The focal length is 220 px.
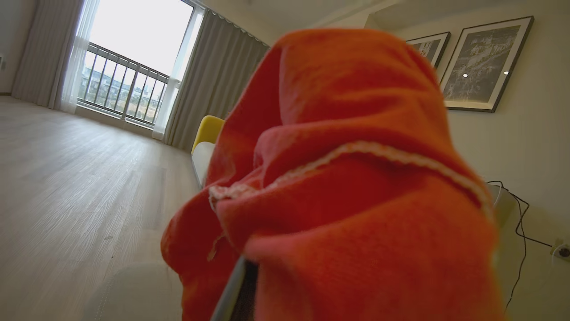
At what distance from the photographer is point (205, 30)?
297.8 cm

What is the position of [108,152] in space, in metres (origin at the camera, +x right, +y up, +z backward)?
(-1.534, 0.068, -1.902)

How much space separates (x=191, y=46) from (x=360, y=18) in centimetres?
222.9

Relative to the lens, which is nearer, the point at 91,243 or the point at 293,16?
the point at 91,243

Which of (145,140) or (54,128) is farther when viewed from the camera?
(145,140)

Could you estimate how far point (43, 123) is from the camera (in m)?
1.901

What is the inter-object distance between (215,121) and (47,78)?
1914mm

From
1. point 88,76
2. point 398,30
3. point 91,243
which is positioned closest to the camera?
point 91,243

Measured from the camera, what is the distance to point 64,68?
2.409 meters

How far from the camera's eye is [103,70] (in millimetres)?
2757

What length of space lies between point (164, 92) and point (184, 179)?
1831 mm

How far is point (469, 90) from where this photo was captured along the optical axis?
1416 mm

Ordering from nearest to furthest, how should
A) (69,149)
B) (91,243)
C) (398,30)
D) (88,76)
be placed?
(91,243) → (69,149) → (398,30) → (88,76)

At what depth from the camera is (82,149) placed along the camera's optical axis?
1.725 meters

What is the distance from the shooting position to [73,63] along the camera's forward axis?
2.472 metres

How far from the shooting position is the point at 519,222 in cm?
98.9

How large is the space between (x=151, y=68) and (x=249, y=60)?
1356 mm

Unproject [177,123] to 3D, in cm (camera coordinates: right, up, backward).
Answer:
(-152.1, 51.4, -312.5)

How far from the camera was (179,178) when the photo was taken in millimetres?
1959

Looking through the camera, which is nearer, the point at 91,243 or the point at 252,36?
the point at 91,243

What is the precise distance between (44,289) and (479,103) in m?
2.204

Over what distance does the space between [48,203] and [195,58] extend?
2.580 m

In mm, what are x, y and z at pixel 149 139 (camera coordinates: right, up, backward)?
(-1793, 276, -2930)
